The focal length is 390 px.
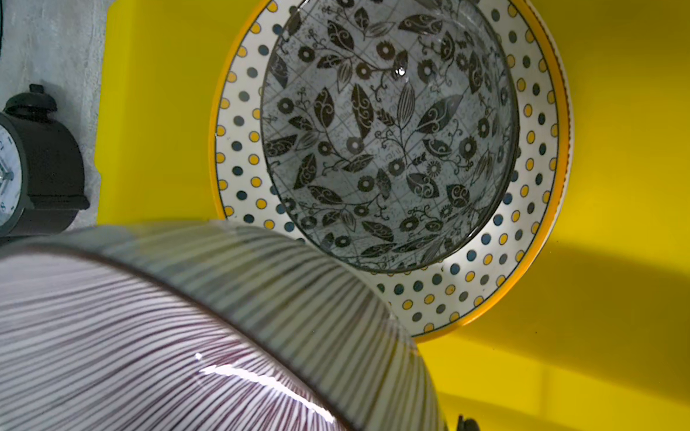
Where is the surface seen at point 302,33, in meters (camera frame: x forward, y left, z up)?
(0.185, 0.017, 0.076)

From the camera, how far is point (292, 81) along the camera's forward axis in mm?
196

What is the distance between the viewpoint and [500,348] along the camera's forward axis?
233 millimetres

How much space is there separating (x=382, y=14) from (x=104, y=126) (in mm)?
171

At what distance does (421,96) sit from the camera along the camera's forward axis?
19.9 centimetres

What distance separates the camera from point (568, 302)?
0.700ft

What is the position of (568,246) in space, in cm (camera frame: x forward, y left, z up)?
(21.3, -13.4, -1.7)

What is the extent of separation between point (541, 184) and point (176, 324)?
159 millimetres

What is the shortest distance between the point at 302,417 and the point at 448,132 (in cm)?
13.3

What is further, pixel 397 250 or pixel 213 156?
pixel 213 156

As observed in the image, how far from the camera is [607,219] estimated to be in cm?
20.1

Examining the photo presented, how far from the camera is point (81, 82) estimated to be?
1.414ft

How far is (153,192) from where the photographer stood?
0.271 m

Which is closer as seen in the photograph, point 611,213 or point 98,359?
point 98,359

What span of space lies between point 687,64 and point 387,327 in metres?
0.224

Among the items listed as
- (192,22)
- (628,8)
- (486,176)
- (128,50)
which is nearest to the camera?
(486,176)

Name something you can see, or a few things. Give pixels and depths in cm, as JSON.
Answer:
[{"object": "black-white leaf-patterned bowl", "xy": [386, 113], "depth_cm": 21.1}]

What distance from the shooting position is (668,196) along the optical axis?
185 mm
